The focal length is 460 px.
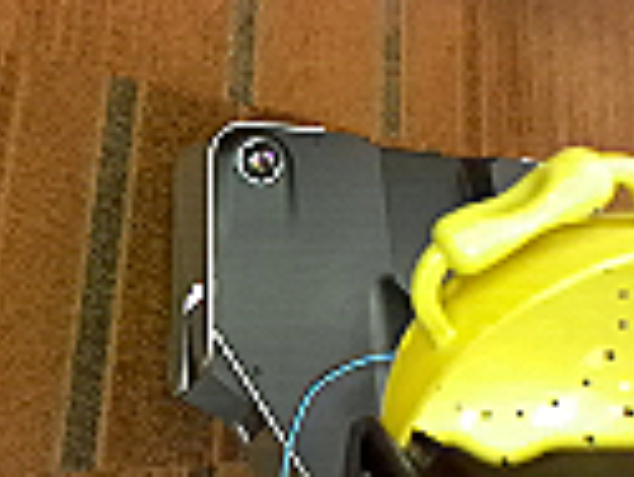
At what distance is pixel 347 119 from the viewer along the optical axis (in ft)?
3.12

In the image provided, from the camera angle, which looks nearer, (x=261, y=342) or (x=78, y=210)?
(x=261, y=342)

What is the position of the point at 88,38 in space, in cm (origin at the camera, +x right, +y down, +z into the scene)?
(-38.1, -33.5, 75.3)

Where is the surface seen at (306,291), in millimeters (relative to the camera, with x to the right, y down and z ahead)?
(-12, 60, 515)

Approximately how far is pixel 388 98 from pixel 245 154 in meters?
0.57

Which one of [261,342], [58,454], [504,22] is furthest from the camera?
[504,22]

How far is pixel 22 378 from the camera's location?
25.94 inches

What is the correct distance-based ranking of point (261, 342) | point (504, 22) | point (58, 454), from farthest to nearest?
1. point (504, 22)
2. point (58, 454)
3. point (261, 342)

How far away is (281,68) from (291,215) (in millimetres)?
480

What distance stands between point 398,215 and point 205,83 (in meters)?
0.45

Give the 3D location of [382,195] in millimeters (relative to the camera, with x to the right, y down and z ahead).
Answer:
(84, -55, 594)

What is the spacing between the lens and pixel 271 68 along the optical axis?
891 millimetres

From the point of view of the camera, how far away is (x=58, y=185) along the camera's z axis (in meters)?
0.71

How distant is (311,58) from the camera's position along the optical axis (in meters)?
0.93

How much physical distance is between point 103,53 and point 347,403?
2.231 ft

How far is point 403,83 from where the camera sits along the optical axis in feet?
3.37

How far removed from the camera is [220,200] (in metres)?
0.51

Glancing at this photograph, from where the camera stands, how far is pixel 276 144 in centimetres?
54.4

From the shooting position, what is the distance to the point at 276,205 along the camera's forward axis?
531mm

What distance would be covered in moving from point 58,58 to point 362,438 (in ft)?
2.71

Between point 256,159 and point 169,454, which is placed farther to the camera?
point 169,454

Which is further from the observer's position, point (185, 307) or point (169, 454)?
point (169, 454)

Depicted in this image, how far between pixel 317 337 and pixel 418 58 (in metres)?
0.79
